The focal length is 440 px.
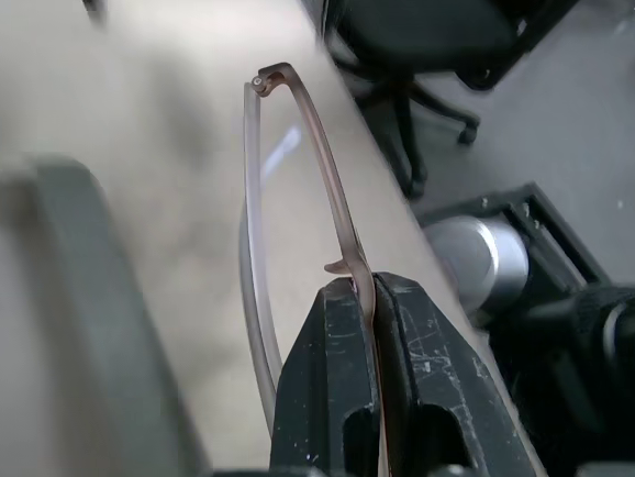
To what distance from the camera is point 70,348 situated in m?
0.126

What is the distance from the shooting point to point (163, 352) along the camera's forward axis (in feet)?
0.454

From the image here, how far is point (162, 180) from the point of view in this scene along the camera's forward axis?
0.562 feet

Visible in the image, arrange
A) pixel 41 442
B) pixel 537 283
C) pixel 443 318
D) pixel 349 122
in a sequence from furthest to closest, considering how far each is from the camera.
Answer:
pixel 537 283
pixel 349 122
pixel 41 442
pixel 443 318

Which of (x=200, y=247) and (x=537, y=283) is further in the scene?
(x=537, y=283)

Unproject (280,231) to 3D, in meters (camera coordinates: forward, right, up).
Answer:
(0.176, -0.015, 0.003)

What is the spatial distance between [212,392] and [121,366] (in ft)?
0.099

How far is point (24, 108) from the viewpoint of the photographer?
6.67 inches

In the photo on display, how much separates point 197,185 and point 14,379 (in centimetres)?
9.0

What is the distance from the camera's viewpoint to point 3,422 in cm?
11.4

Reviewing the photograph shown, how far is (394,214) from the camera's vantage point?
7.81 inches

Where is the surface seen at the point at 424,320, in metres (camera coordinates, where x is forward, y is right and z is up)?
(0.075, 0.019, -0.014)

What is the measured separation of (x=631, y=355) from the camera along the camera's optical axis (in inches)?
9.57

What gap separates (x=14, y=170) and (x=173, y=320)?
0.259 ft

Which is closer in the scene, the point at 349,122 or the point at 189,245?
the point at 189,245

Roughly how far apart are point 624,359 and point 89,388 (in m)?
0.273

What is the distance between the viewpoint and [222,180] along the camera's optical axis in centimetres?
17.9

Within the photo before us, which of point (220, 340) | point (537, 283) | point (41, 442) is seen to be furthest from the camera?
point (537, 283)

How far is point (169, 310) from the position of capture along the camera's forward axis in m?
0.147

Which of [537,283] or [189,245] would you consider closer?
[189,245]

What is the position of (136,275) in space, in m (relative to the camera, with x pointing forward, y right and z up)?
(0.148, -0.062, -0.013)
